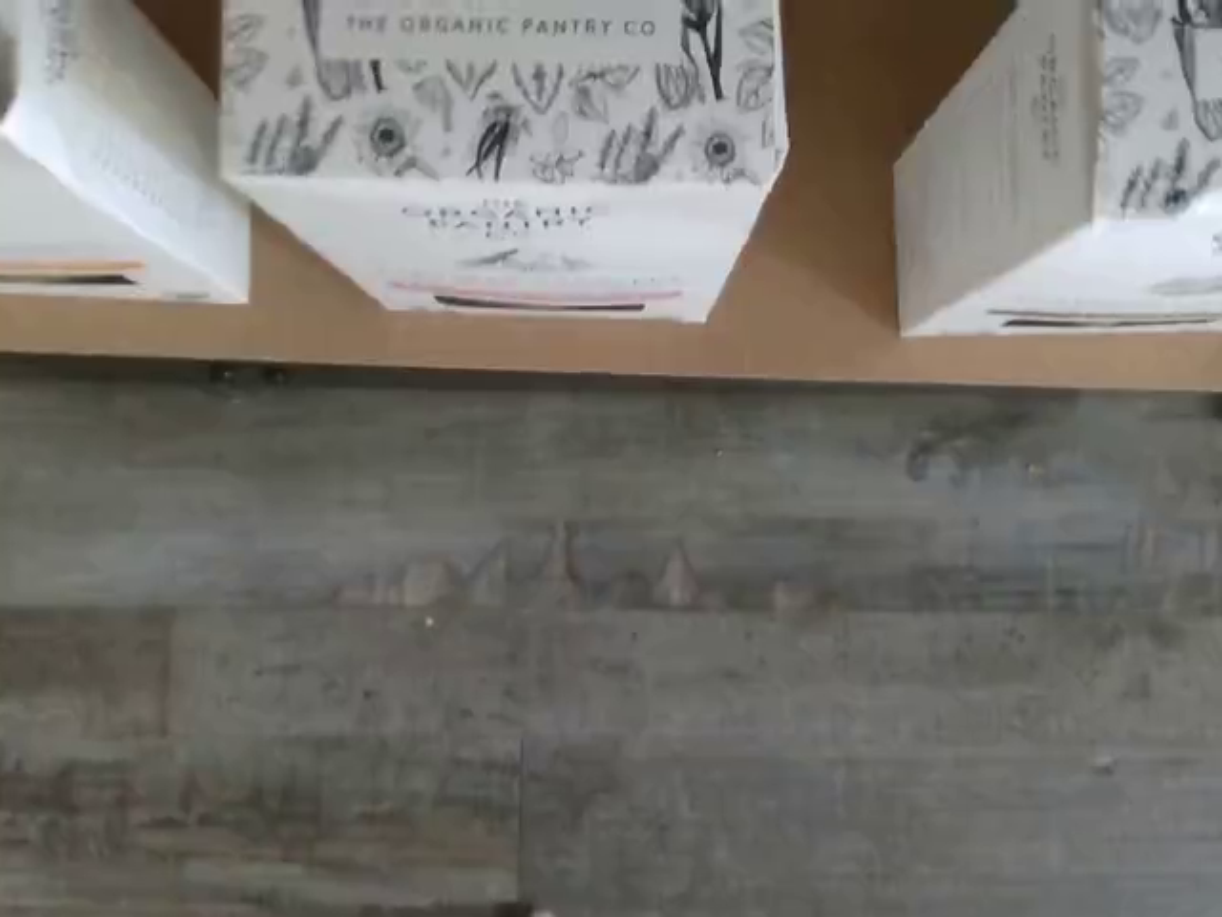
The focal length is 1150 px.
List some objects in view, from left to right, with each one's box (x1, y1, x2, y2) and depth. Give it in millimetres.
1. white printed box: [0, 0, 250, 304]; 305 mm
2. white printed box: [223, 0, 789, 323]; 247 mm
3. white printed box: [895, 0, 1222, 336]; 257 mm

